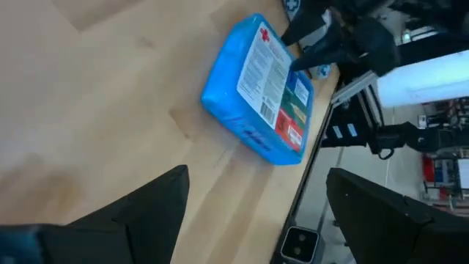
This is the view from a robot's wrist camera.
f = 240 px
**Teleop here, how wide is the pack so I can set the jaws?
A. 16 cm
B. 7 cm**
A. 16 cm

